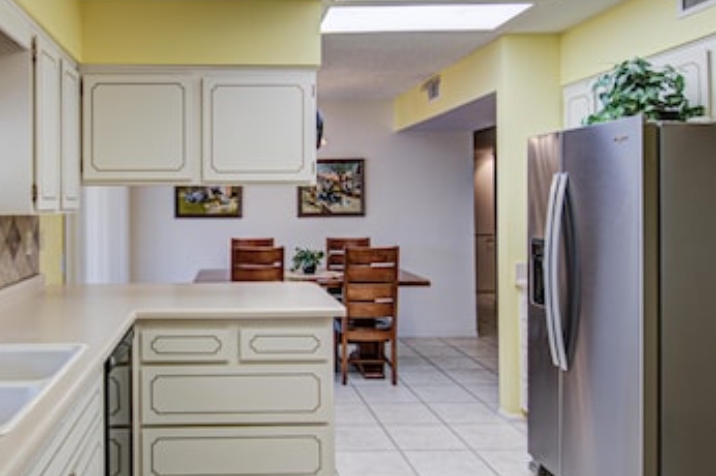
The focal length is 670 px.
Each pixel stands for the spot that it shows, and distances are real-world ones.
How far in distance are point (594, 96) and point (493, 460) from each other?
2045 millimetres

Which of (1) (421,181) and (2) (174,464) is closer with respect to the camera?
(2) (174,464)

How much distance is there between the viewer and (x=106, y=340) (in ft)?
7.25

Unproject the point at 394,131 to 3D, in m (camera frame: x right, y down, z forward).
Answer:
(0.35, -1.12, 7.05)

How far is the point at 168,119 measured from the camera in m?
3.46

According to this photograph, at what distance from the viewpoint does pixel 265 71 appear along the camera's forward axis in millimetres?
3532

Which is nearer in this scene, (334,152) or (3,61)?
(3,61)

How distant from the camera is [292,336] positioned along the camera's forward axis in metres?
3.09

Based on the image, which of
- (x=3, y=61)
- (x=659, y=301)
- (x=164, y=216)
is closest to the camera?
(x=3, y=61)

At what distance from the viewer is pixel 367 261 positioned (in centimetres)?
530

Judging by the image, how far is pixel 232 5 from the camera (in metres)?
3.46

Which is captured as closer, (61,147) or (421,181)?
(61,147)

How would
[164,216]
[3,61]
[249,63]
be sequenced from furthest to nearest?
[164,216]
[249,63]
[3,61]

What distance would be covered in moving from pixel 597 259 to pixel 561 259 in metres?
0.19

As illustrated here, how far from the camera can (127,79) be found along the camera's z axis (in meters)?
3.41

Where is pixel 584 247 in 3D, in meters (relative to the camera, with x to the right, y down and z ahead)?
(0.96, 0.03, 3.14)

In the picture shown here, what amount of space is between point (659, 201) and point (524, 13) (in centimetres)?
158

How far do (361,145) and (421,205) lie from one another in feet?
2.88

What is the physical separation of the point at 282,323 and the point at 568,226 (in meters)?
1.37

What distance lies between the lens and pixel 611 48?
394 centimetres

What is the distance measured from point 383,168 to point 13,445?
19.7 feet

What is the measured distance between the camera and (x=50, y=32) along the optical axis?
8.87 ft

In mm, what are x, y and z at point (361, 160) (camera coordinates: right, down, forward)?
(5, -817, 6995)
